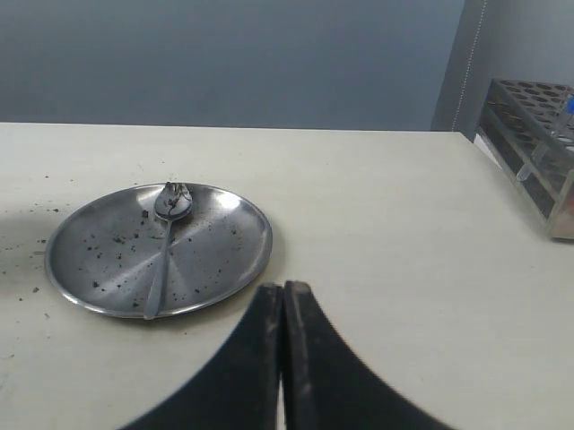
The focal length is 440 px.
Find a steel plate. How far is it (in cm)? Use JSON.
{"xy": [214, 251], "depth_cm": 42.4}
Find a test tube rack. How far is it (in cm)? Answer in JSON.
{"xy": [534, 152], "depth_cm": 53.6}
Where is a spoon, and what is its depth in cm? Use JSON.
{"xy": [166, 242], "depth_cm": 42.6}
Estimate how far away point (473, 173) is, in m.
0.605
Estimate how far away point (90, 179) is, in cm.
53.1
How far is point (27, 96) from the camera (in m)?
0.881
